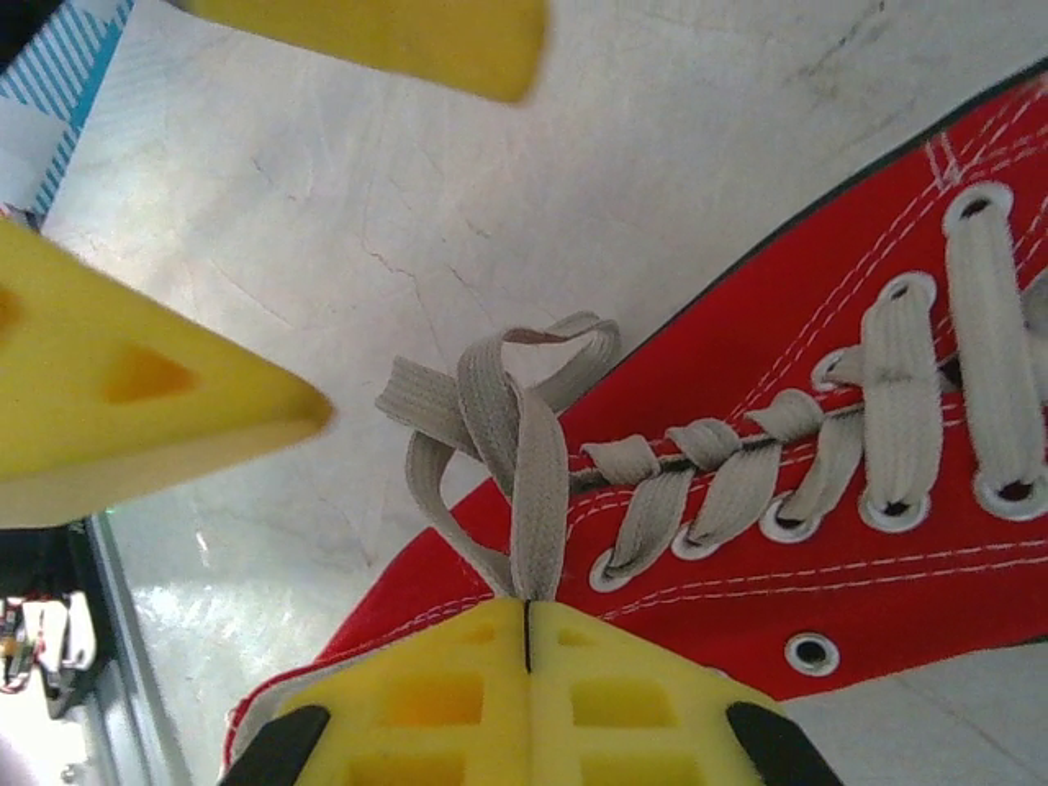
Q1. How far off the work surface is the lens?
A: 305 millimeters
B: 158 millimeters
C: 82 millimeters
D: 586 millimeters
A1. B

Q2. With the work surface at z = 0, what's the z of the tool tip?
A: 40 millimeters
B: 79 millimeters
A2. B

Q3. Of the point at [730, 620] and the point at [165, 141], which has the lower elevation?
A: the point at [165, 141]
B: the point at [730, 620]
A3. A

